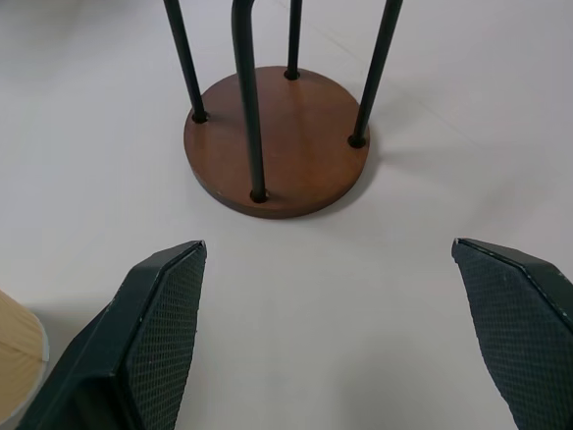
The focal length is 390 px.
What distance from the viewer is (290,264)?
0.196 m

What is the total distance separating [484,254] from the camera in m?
0.087

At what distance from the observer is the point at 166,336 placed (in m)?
0.072

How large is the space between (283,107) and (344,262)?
103mm

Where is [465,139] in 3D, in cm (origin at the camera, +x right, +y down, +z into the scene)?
(11.1, -4.7, 23.9)

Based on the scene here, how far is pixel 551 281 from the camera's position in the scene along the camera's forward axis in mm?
71

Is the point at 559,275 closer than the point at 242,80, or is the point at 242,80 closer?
the point at 559,275

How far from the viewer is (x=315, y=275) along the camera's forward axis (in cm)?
19.3

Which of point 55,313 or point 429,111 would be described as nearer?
point 55,313

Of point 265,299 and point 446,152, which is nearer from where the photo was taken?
point 265,299

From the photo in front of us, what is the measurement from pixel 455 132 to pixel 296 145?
0.103m

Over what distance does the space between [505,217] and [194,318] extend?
18.8 centimetres

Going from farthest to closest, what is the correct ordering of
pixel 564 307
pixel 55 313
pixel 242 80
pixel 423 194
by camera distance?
pixel 423 194 → pixel 55 313 → pixel 242 80 → pixel 564 307

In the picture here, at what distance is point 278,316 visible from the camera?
0.590 ft

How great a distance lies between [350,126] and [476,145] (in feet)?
0.261

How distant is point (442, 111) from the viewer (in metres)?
0.250

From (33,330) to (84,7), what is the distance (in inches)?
9.62

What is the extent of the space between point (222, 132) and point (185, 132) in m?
0.021

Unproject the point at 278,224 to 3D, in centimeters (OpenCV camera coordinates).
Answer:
(-0.4, 0.5, 20.7)

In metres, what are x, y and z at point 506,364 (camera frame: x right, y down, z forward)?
(0.044, 0.030, 0.078)

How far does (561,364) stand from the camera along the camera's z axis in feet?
0.207

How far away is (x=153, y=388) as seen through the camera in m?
0.066

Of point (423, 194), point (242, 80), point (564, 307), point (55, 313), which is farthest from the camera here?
point (423, 194)
